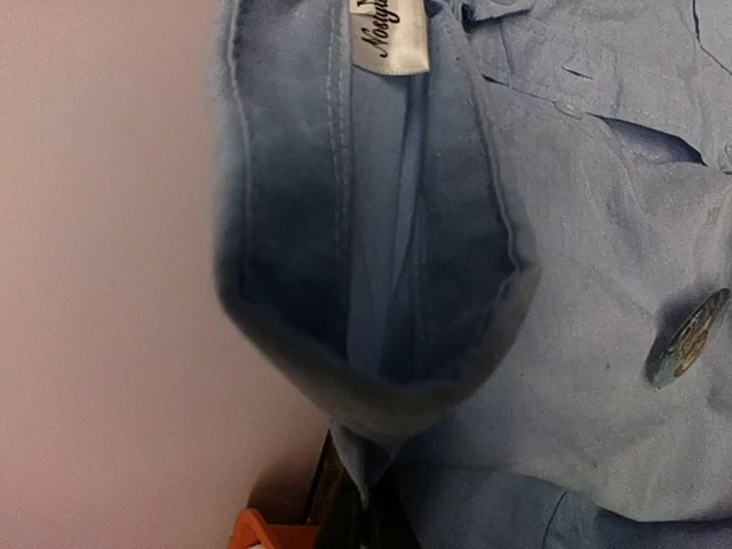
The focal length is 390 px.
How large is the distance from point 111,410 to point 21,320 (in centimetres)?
12.8

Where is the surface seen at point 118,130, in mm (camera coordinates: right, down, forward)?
(-213, -130, 291)

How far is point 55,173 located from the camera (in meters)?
0.27

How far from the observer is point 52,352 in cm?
29.1

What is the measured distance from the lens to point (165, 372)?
35.5cm

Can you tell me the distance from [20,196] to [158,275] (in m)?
0.16

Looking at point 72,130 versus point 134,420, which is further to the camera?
point 134,420

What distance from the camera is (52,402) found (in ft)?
0.97

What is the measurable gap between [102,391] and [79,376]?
0.03 meters

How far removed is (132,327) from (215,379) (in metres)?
0.10

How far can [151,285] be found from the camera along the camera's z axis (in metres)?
0.34

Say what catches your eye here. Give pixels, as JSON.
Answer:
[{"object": "white neck label", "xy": [389, 34]}, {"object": "collar", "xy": [366, 378]}]

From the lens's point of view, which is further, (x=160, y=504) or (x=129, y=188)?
(x=160, y=504)

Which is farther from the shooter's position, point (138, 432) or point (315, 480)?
point (315, 480)

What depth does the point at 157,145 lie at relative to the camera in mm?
313

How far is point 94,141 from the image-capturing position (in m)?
0.28

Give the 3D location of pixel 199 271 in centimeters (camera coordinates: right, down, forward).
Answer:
(-15.0, -0.4, 35.7)

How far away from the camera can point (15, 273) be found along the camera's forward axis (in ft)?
0.86
